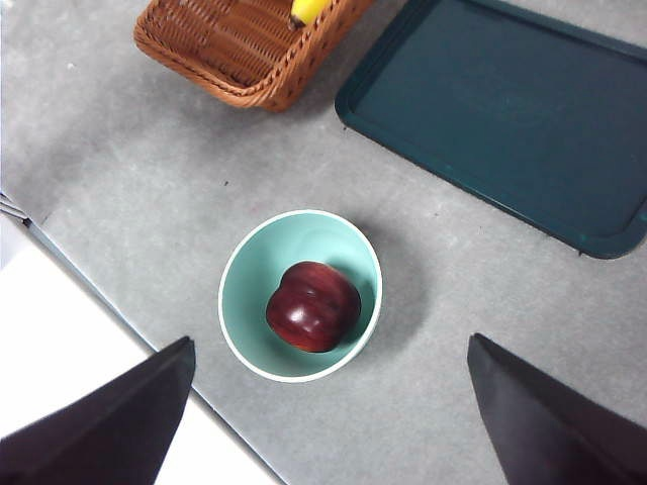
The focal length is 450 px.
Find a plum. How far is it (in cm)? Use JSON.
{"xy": [314, 306], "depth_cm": 30.4}
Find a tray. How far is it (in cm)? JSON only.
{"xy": [505, 112], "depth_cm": 36.5}
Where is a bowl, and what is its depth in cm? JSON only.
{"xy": [248, 288], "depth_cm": 34.4}
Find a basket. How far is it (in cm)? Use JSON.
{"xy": [244, 45], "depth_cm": 46.7}
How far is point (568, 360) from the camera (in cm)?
29.9
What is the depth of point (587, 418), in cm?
7.9
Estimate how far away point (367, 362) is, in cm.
33.7
